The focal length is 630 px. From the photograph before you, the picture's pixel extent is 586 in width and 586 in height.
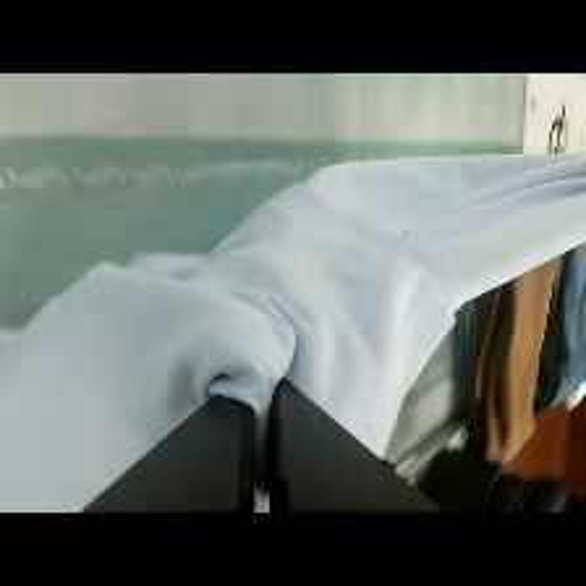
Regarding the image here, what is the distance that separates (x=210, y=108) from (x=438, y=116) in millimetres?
318

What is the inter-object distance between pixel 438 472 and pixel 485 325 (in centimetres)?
19.2

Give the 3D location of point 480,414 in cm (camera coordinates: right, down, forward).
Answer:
(25.0, 13.5, 75.9)

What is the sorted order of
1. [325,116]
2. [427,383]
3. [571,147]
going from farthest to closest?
[571,147], [427,383], [325,116]

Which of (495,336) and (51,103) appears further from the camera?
(495,336)

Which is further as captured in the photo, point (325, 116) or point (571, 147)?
point (571, 147)

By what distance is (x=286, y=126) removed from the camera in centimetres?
44.4

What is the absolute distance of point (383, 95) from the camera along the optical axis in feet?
1.769

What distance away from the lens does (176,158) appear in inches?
14.57

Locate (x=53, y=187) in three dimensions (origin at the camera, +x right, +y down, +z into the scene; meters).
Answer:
(-0.108, -0.057, 0.310)

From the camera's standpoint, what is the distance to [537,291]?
32.40 inches

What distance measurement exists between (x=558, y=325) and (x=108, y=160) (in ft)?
2.636

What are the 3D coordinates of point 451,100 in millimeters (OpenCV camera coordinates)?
(182, -207, 642)

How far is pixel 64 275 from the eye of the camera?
31.9 centimetres

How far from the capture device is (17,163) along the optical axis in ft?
0.965

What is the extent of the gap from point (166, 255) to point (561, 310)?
74.8 centimetres

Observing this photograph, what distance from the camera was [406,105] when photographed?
57.3 centimetres

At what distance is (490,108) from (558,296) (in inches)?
13.48

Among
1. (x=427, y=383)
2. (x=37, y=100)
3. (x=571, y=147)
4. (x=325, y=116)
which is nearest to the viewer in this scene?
(x=37, y=100)

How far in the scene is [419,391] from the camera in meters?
0.659

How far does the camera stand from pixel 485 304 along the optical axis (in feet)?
2.447

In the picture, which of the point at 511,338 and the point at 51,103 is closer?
the point at 51,103

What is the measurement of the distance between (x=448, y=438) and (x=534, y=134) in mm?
439
